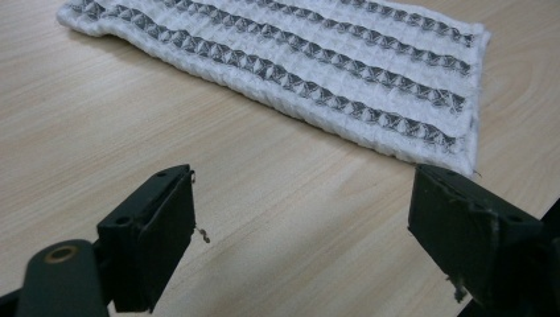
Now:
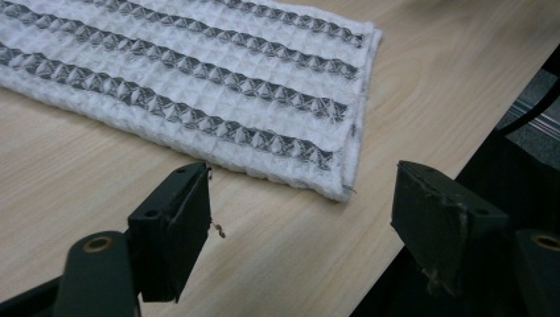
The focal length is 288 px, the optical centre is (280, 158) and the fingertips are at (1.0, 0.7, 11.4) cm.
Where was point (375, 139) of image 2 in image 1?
[491, 131]
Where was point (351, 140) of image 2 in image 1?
[470, 130]
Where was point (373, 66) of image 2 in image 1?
[483, 65]
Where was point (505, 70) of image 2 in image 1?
out of view
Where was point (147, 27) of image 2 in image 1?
[270, 14]
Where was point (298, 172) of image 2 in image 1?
[426, 152]
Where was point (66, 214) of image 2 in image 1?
[217, 167]
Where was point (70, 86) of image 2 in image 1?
[211, 59]
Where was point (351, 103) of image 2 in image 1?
[469, 96]
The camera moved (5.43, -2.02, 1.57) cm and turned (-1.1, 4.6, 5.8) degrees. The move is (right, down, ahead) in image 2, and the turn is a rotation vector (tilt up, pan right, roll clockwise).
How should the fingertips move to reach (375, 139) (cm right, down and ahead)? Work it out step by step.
Match in image 1: (491, 131)
Lens distortion: small
Without the rotation = (491, 131) rotated by (1.1, -4.6, -5.8) degrees = (454, 108)
Disparity in x = 454 − 375 = 79 px
Pixels from centre = 454 − 280 = 174 px
Depth = (focal length × move right − pixels from centre × move ahead) ÷ disparity = (288 × 5.43 − 174 × 1.57) ÷ 79 = (1563.84 − 273.18) ÷ 79 = 1290.66 ÷ 79 = 16.3 cm
Right of the camera = (x − centre x) × depth ÷ focal length = (375 − 280) × 16.3 ÷ 288 = 5.4 cm
Down from the camera = (y − centre y) × depth ÷ focal length = (139 − 158) × 16.3 ÷ 288 = -1.1 cm
Offset = (right, down, depth) − fingertips = (5.4, -1.1, 16.3) − (1.0, 0.7, 11.4) = (4.4, -1.8, 4.9) cm
If I closed now, would that point be between the fingertips? no
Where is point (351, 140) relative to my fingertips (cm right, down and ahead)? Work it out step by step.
Match in image 1: (470, 130)
Lens distortion: small
Without the rotation = (470, 130) rotated by (1.1, -4.6, -5.8) degrees = (435, 109)
Disparity in x = 435 − 351 = 84 px
Pixels from centre = 435 − 280 = 155 px
Depth = (focal length × move right − pixels from centre × move ahead) ÷ disparity = (288 × 5.43 − 155 × 1.57) ÷ 84 = (1563.84 − 243.35) ÷ 84 = 1320.49 ÷ 84 = 15.7 cm
Right of the camera = (x − centre x) × depth ÷ focal length = (351 − 280) × 15.7 ÷ 288 = 3.9 cm
Down from the camera = (y − centre y) × depth ÷ focal length = (140 − 158) × 15.7 ÷ 288 = -1.0 cm
Offset = (right, down, depth) − fingertips = (3.9, -1.0, 15.7) − (1.0, 0.7, 11.4) = (2.9, -1.7, 4.3) cm
If I closed now, would that point be between the fingertips? no
